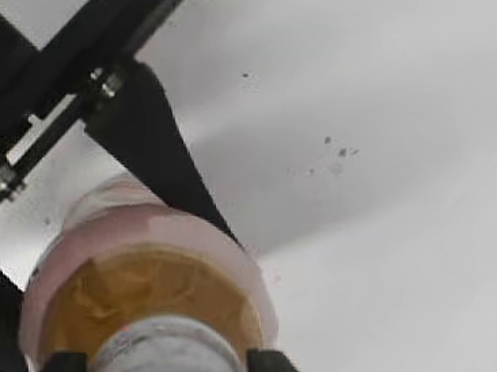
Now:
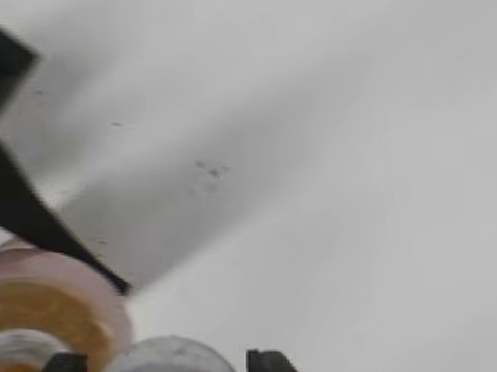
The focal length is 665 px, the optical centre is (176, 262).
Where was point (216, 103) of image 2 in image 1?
[362, 72]
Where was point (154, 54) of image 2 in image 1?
[306, 4]
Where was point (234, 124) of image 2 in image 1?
[376, 99]
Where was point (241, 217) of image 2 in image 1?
[358, 204]
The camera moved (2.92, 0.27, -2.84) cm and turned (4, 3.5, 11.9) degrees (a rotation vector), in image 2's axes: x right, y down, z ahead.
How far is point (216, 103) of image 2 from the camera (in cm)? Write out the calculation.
In image 1: (362, 72)
Lens distortion: small
Corrected for the turn = (362, 72) rotated by (-4, -3.5, -11.9) degrees = (279, 94)
Parallax in x = 279 - 216 = 63 px
Pixels from centre = 279 - 176 = 103 px
Depth = (focal length * move right - pixels from centre * move ahead) / parallax = (665 * 2.92 - 103 * (-2.84)) / 63 = (1941.8 - (-292.52)) / 63 = 2234.32 / 63 = 35.5 cm
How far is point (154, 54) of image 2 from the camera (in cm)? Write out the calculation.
In image 1: (306, 4)
Lens distortion: small
Corrected for the turn = (306, 4) rotated by (-4, -3.5, -11.9) degrees = (213, 41)
Parallax in x = 213 - 154 = 59 px
Pixels from centre = 213 - 176 = 37 px
Depth = (focal length * move right - pixels from centre * move ahead) / parallax = (665 * 2.92 - 37 * (-2.84)) / 59 = (1941.8 - (-105.08)) / 59 = 2046.88 / 59 = 34.7 cm
